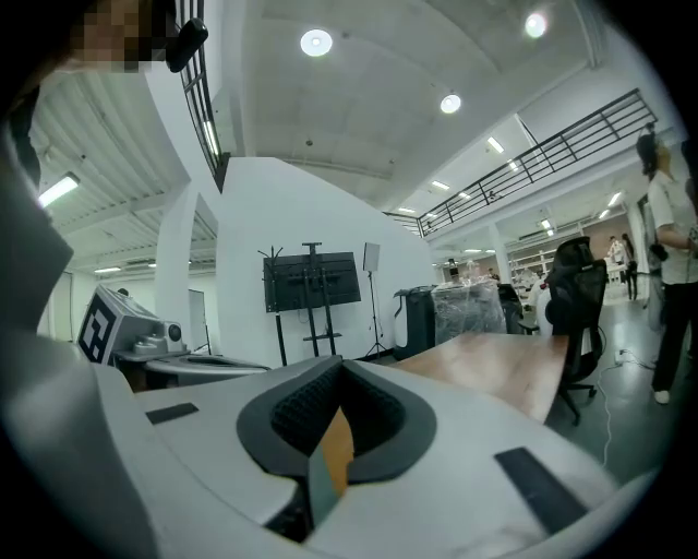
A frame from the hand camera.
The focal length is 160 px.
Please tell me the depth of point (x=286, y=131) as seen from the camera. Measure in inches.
Point (x=286, y=131) sits about 138.1 in away.
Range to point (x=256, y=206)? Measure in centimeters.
209.3 cm from the camera.
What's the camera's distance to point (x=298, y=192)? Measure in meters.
Roughly 2.326 m from the viewpoint.
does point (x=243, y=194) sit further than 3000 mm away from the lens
no
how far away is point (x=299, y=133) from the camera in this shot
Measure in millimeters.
Estimated at 3657 mm.
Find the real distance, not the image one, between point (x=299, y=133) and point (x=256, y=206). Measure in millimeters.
Looks like 3413 mm.
